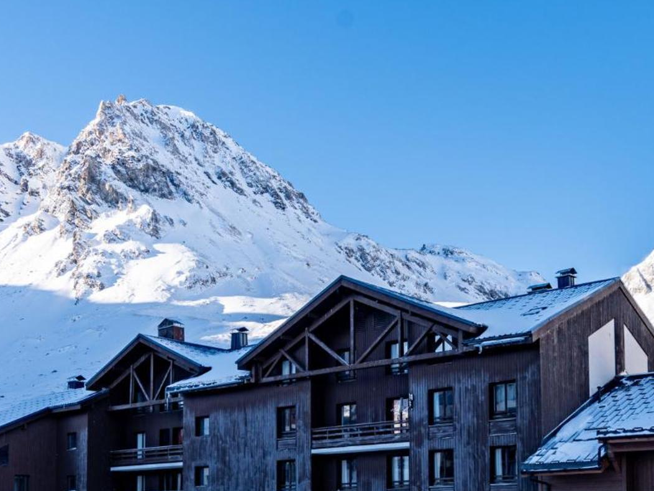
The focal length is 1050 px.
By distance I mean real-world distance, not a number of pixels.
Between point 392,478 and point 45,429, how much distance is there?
22017mm

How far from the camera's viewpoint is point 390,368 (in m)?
42.5

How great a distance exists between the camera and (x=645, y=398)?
36.0 meters

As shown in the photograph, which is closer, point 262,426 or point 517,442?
point 517,442

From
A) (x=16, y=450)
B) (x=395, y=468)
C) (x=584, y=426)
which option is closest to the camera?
(x=584, y=426)

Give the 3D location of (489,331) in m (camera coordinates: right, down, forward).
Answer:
(5.85, 3.11, 37.53)

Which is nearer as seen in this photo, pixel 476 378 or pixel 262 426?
pixel 476 378

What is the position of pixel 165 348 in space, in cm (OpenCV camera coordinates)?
(-796, 511, 5206)

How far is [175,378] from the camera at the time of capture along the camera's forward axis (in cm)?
5235

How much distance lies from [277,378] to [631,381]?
15187 mm

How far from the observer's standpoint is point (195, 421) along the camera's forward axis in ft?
162

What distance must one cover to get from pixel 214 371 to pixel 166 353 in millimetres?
3880

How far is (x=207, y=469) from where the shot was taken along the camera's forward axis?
48.4 meters

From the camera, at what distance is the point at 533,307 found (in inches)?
1531

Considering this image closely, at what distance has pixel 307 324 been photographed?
148 ft

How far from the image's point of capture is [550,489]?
34779mm

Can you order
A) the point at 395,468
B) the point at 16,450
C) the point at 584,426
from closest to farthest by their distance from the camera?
the point at 584,426 → the point at 395,468 → the point at 16,450

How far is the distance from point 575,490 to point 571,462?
4.54 feet

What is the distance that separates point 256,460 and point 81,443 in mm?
12555

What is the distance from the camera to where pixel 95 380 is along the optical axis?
5483 cm

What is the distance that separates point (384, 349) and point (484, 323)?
5.92 m

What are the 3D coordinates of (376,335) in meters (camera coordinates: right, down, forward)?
(2.05, 3.72, 43.17)

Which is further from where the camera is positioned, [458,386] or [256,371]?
[256,371]
